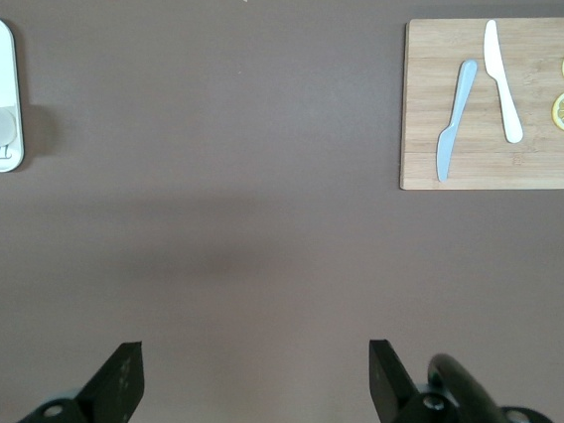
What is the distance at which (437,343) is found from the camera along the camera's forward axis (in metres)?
0.624

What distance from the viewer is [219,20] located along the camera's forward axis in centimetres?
54.2

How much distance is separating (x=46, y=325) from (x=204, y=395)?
11.09 inches

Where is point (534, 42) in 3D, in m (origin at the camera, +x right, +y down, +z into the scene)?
(0.360, -0.241, 0.540)

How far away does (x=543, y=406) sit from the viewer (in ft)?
2.111

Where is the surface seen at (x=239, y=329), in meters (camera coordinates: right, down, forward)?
(-0.068, 0.189, 0.620)

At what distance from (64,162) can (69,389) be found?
0.376m

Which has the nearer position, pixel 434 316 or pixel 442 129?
pixel 442 129

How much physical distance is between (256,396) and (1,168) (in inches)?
21.13

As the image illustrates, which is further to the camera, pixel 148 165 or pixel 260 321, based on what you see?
pixel 260 321

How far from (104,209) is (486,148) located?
0.579 metres

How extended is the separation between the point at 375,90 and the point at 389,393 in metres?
0.507

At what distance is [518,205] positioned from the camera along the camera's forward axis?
0.586 meters

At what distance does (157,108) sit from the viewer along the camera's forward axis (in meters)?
0.562

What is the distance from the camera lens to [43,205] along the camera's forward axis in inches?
23.09

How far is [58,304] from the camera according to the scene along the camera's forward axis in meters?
0.613

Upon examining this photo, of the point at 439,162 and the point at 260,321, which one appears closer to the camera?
the point at 439,162

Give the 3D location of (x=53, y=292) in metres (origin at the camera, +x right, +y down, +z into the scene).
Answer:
(-0.366, 0.129, 0.610)

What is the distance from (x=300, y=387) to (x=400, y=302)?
0.218m

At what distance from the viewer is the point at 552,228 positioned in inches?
23.31

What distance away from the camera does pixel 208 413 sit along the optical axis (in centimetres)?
64.5
